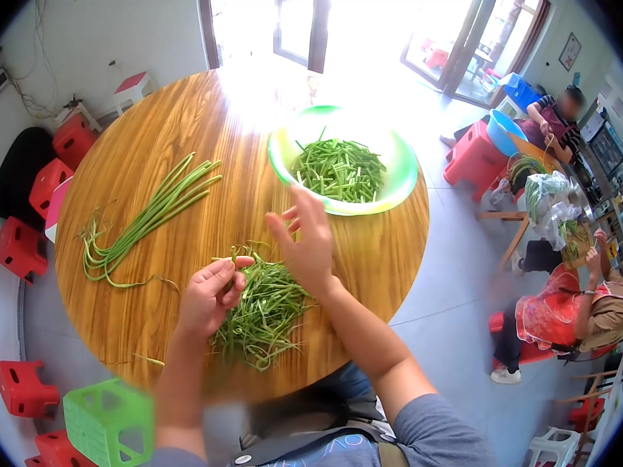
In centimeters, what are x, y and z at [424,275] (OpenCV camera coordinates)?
(64.3, 23.5, 122.9)

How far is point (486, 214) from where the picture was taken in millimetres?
1390

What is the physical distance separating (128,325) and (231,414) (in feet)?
1.407

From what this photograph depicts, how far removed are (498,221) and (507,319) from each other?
842 mm

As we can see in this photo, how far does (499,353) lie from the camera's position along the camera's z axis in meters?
0.932

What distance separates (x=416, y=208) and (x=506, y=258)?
3.795ft

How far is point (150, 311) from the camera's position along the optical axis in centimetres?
35.4

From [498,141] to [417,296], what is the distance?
109.4 centimetres

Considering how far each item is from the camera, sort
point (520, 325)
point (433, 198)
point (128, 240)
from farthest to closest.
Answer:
point (433, 198) > point (520, 325) > point (128, 240)

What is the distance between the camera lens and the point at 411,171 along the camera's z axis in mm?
429

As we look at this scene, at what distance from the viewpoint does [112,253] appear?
0.380 meters

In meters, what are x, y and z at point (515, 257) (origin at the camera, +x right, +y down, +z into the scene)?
(1.291, 0.140, 1.087)

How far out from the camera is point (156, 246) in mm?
412

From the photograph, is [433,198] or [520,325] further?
[433,198]

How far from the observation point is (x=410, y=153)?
449mm

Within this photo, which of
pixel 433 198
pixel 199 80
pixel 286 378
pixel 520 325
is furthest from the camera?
pixel 433 198

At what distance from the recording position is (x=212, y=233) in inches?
17.04

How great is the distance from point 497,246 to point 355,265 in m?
1.544

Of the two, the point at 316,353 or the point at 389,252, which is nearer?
the point at 316,353

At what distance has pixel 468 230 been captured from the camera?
135.6cm

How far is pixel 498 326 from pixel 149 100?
1985mm

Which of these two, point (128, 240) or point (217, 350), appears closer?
point (217, 350)

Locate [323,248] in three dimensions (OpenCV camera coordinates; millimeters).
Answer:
(15, 18, 298)
